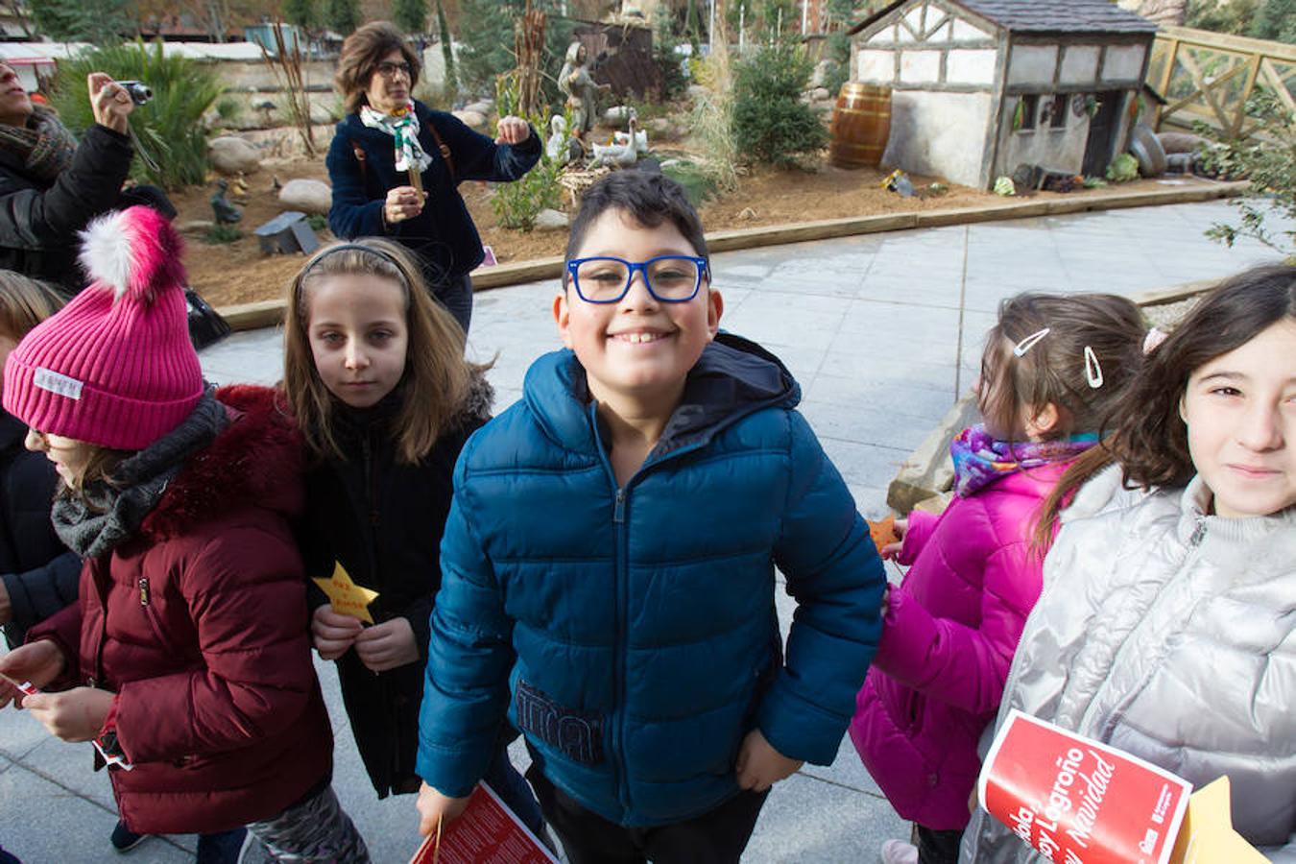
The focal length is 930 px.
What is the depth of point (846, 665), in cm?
93.2
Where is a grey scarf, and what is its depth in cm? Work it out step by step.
Location: (135, 485)
Edges: (66, 544), (223, 406)
Size in pixels = sqrt((223 - 66)^2 + (544 - 406)^2) = 209 px
True size ≈ 22.5 cm
Distance = focal length * true size / size in pixels = 930 * 22.5 / 209 = 100.1 cm
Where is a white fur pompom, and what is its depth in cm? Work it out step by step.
Location: (108, 252)
Edges: (104, 215), (114, 299)
Size in pixels = sqrt((114 - 104)^2 + (299 - 215)^2) = 85 px
True size ≈ 8.7 cm
Distance = focal length * true size / size in pixels = 930 * 8.7 / 85 = 95.2 cm
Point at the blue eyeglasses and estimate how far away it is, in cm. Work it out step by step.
Location: (622, 273)
Edges: (572, 278), (706, 274)
Size in pixels = sqrt((706 - 572)^2 + (278 - 274)^2) = 134 px
True size ≈ 12.3 cm
Distance = focal length * true size / size in pixels = 930 * 12.3 / 134 = 85.4 cm
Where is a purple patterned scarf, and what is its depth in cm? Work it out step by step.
Location: (1006, 456)
Edges: (954, 464), (1096, 442)
Size in pixels = sqrt((1096 - 954)^2 + (464 - 442)^2) = 144 px
True size ≈ 16.7 cm
Distance = focal length * true size / size in pixels = 930 * 16.7 / 144 = 107.9 cm
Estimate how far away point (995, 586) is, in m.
1.03
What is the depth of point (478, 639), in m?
0.98
